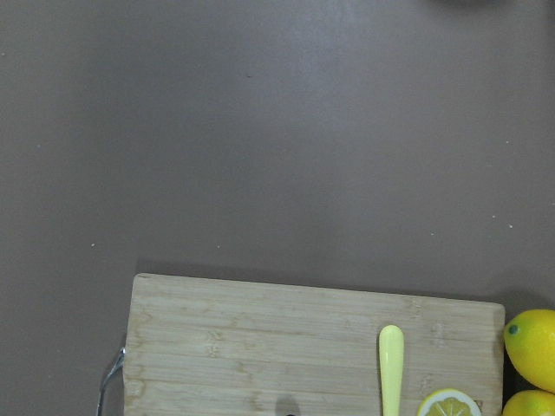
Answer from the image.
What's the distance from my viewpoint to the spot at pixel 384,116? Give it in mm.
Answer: 389 millimeters.
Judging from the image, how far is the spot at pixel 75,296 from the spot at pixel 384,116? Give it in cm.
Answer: 32.7 centimeters.
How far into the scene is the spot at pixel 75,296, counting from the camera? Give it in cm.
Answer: 34.8 centimeters.
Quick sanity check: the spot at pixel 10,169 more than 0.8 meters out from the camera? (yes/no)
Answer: No.
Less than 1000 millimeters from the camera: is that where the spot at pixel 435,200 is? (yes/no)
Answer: Yes.
